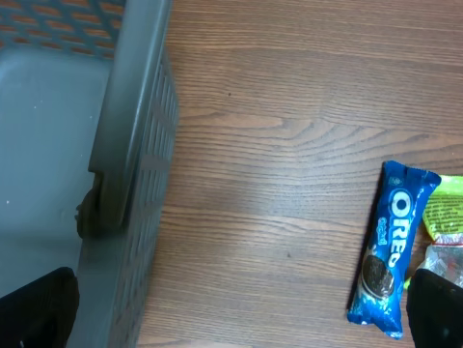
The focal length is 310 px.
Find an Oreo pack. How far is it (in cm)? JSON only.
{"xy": [409, 183], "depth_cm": 36.4}
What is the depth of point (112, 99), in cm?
12.3
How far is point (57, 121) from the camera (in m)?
0.38
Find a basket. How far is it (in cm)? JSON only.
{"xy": [54, 98], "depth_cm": 38.2}
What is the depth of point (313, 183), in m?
0.39
